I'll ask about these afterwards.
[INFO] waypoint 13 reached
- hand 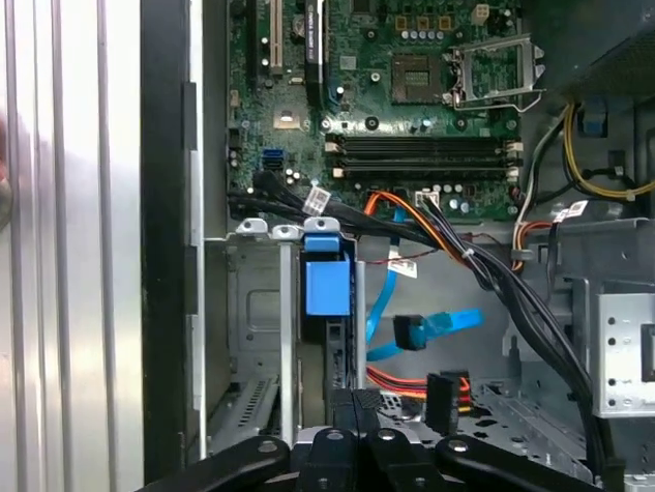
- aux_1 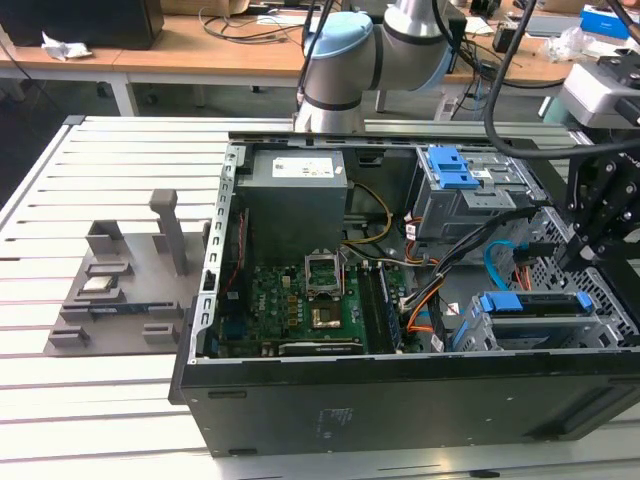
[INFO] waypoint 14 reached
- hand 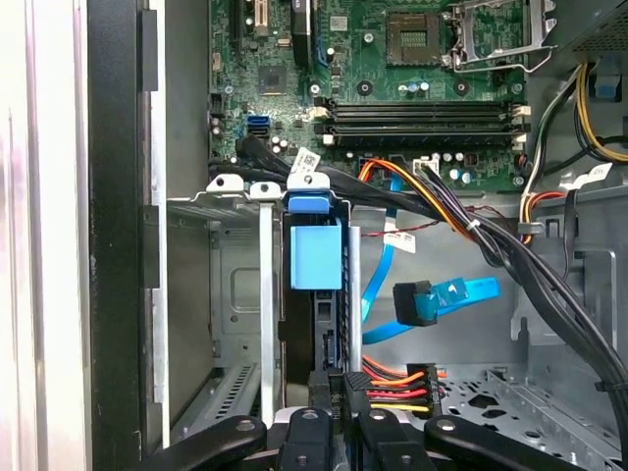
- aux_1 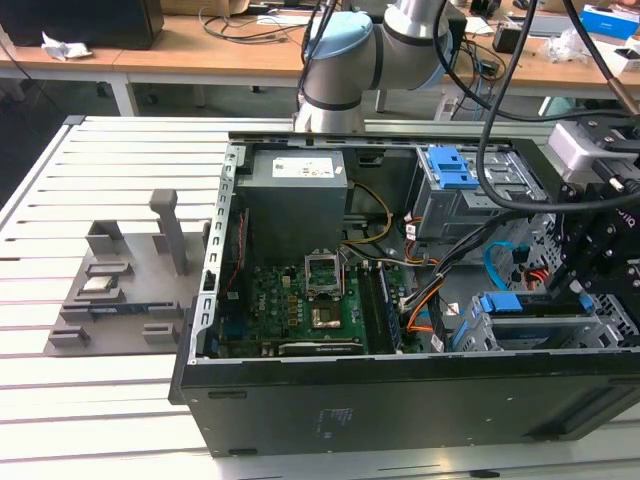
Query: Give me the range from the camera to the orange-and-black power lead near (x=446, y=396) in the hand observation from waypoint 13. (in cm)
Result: 18.0cm.
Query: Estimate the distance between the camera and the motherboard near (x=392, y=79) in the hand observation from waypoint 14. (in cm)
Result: 30.1cm.
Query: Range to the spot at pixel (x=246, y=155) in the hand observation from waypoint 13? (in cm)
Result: 34.1cm.
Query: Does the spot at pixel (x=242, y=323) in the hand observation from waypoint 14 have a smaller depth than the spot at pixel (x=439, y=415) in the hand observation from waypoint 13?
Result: No.
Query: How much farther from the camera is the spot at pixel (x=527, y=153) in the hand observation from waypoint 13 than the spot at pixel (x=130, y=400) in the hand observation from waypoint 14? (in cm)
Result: 21.0cm.
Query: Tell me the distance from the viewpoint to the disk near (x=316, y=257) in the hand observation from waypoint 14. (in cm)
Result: 15.9cm.
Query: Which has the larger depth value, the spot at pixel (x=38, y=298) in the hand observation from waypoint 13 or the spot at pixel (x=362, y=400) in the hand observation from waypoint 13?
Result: The spot at pixel (x=38, y=298) in the hand observation from waypoint 13.
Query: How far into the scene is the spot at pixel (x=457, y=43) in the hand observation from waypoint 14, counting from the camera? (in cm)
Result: 29.4cm.
